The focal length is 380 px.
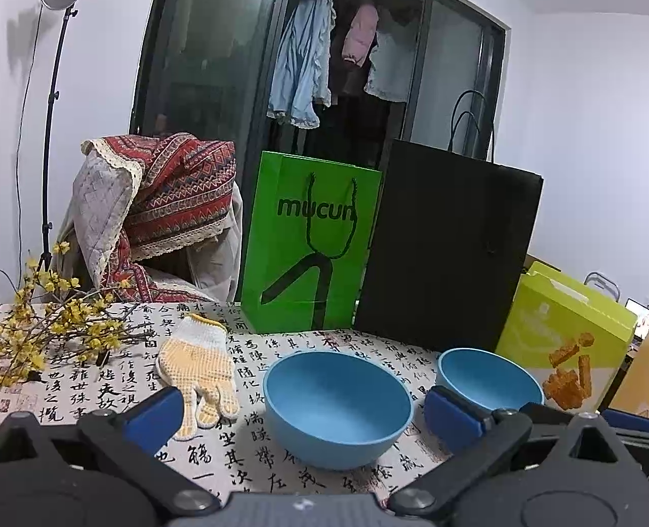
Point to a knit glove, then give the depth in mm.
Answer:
[200,369], 437 mm

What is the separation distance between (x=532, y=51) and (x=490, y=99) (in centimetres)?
64.7

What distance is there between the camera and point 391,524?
5.0 cm

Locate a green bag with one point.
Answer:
(309, 243)

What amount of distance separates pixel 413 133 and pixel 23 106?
7.478 feet

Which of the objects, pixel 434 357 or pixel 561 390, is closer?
pixel 561 390

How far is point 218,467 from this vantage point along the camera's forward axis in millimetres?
318

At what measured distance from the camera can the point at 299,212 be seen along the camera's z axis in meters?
0.56

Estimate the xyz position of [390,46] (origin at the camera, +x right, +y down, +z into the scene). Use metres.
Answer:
(0.558, -1.803, 2.729)

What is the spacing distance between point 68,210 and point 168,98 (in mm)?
1028

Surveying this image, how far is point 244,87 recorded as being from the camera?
1.90 metres

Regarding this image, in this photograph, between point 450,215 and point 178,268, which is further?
point 178,268

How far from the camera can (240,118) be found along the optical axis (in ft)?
6.40

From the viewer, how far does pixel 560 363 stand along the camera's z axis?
0.50m

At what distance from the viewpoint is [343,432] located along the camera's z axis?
399mm

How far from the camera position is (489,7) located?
7.192 feet

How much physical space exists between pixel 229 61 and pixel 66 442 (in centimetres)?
213.4

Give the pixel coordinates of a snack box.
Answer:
(567,334)

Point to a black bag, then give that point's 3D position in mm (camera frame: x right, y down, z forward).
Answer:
(450, 253), at (208, -19, 600)

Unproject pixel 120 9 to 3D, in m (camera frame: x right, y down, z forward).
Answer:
(-0.942, -1.251, 1.315)

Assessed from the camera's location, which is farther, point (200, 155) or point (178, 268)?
point (178, 268)
